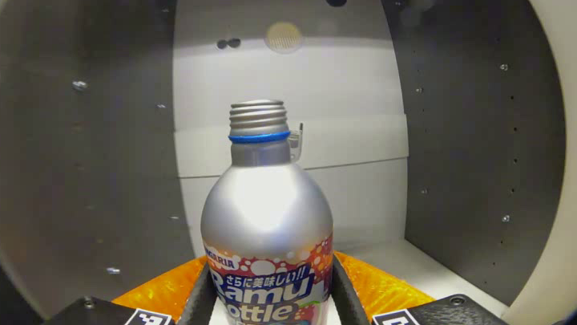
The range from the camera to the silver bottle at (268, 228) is 0.090 m.
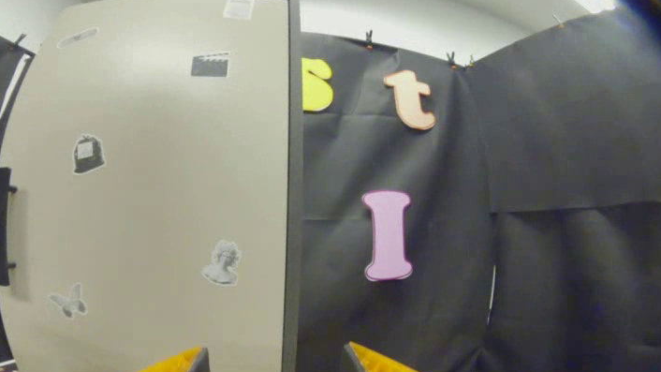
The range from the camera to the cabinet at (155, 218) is 0.241 m.
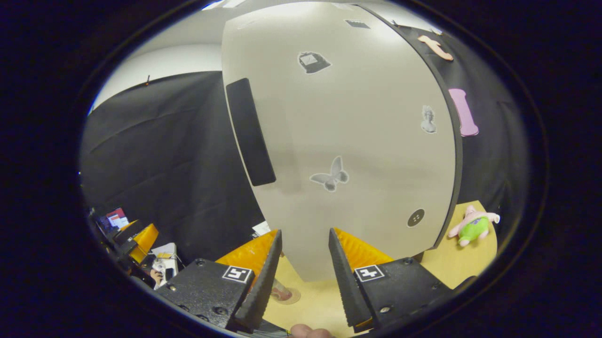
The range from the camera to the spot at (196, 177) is 0.849 m.
